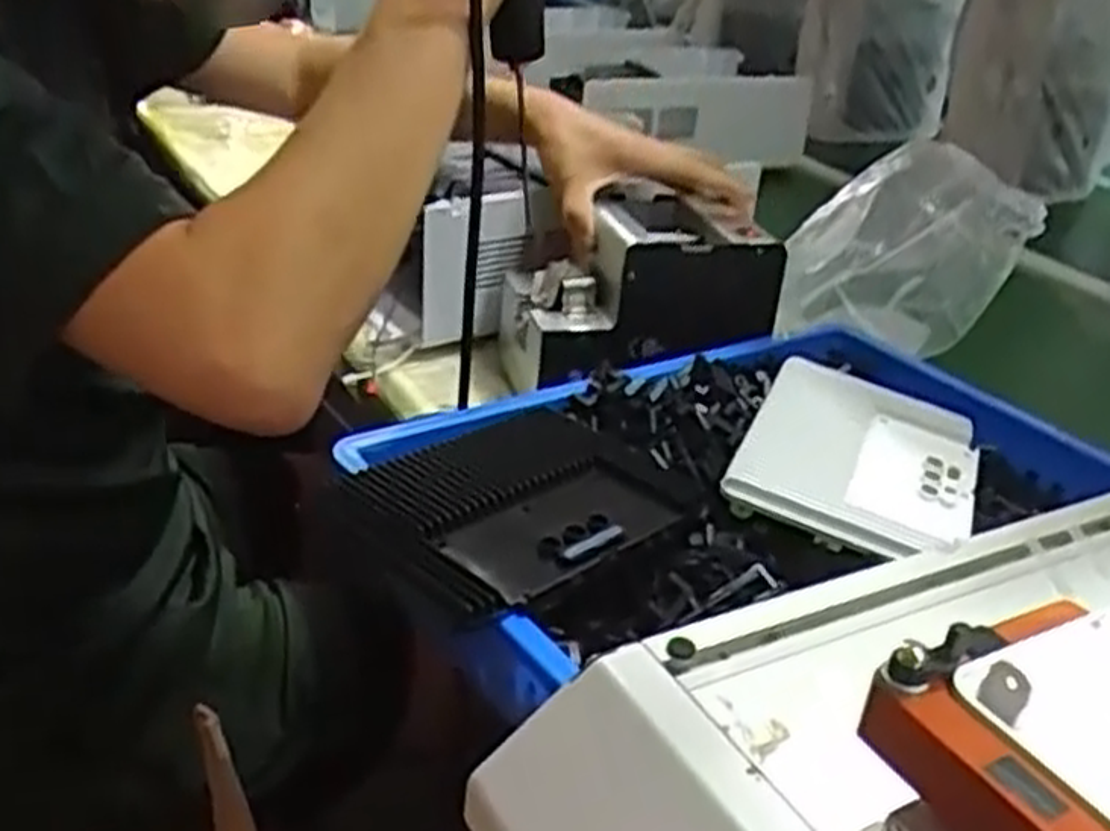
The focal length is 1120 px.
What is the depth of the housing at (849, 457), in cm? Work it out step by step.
Edges: (739, 443), (972, 526)
Real size ≈ 14.7 cm
Apparent size = √((972 − 739)² + (526 − 443)²) = 247 px
Depth = focal length × real size ÷ apparent size = 1120 × 14.7 ÷ 247 = 66.7 cm
